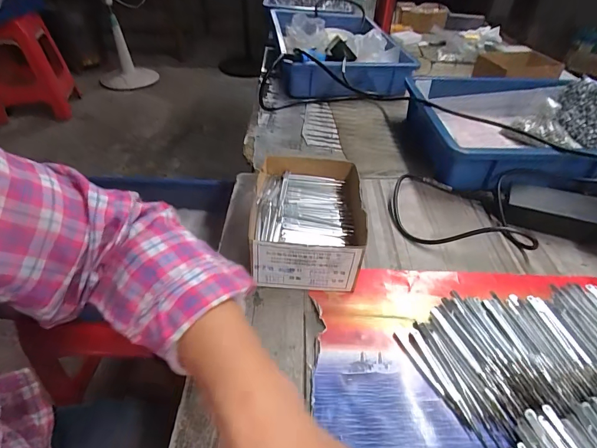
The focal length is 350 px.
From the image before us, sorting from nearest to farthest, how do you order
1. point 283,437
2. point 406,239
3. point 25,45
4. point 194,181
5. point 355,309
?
point 283,437 < point 355,309 < point 406,239 < point 194,181 < point 25,45

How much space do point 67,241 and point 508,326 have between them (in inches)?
14.90

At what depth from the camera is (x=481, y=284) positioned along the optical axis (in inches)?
15.84

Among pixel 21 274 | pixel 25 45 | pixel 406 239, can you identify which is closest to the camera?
pixel 21 274

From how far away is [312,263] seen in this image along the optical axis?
35.7cm

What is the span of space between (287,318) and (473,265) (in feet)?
0.805

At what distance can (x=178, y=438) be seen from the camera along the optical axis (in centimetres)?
28.0

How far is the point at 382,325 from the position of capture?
359 millimetres

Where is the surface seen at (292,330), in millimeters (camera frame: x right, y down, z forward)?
(-5, 105, 347)

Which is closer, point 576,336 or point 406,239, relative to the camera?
point 576,336

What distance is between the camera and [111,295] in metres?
0.257

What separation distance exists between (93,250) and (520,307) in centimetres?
38.4

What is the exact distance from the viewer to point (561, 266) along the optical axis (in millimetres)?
422

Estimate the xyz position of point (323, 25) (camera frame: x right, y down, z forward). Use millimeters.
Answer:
(64, -512, 911)

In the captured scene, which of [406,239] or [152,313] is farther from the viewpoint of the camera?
[406,239]

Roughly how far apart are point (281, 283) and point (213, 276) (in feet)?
0.423

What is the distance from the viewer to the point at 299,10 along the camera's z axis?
0.935m

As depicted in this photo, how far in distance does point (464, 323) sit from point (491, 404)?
0.071 m

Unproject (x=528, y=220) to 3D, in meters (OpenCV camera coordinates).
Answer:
(0.301, -0.004, 0.456)

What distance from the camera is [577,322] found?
333mm

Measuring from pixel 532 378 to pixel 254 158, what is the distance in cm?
44.9

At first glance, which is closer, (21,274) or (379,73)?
(21,274)

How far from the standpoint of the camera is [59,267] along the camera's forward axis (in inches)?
9.77
